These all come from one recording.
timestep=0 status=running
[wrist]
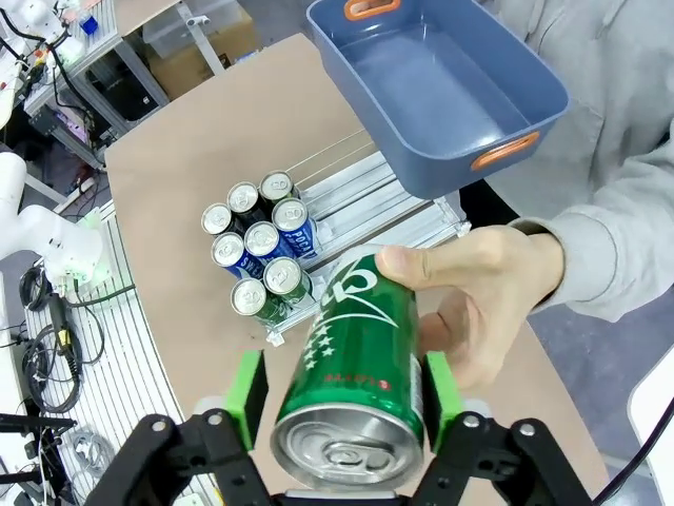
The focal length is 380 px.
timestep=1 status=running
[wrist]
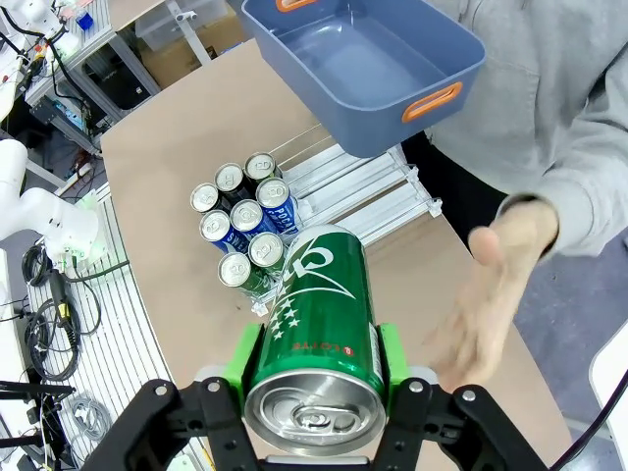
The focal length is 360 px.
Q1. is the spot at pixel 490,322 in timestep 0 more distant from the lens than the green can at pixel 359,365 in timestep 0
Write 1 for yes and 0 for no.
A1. 1

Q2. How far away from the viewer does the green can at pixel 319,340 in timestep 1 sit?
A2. The camera is 4.3 inches from the green can at pixel 319,340 in timestep 1.

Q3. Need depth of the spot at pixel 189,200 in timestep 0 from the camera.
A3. Somewhere near 28.9 inches.

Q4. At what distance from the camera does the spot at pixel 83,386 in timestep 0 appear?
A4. Looks like 31.3 inches.

